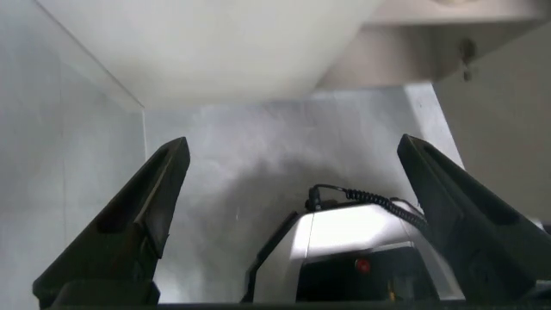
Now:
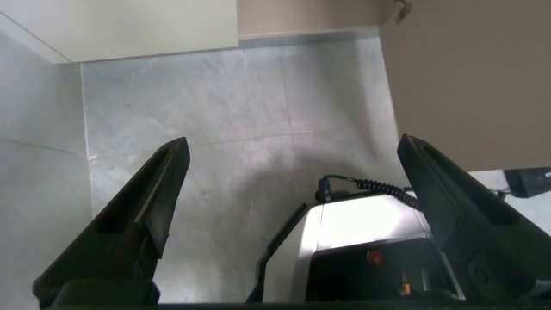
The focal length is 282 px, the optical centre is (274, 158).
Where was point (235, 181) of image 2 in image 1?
hidden
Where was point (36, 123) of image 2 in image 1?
[121, 178]
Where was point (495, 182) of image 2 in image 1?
hidden
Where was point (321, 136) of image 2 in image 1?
[371, 178]
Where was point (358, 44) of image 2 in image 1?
[403, 89]
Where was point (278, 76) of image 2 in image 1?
[331, 119]
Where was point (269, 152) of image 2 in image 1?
hidden
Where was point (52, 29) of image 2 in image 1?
[149, 91]
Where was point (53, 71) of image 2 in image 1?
[129, 120]
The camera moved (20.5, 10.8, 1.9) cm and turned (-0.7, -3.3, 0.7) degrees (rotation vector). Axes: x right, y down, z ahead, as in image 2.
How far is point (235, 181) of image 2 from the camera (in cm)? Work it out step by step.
Same point in image 1: hidden, so can't triangulate
Estimated depth ≈ 76.4 cm
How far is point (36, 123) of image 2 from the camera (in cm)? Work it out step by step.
Same point in image 1: (121, 178)
Lens distortion: small
Without the rotation = (121, 178) rotated by (0.7, 3.3, -0.7) degrees = (142, 176)
Disparity in x = 142 - 36 = 106 px
Pixels from centre = 142 - 274 = -132 px
Depth = (focal length · move right - pixels from centre · move ahead) / disparity = (282 · 20.5 - (-132) · 1.9) / 106 = (5781 - (-250.8)) / 106 = 6031.8 / 106 = 56.9 cm
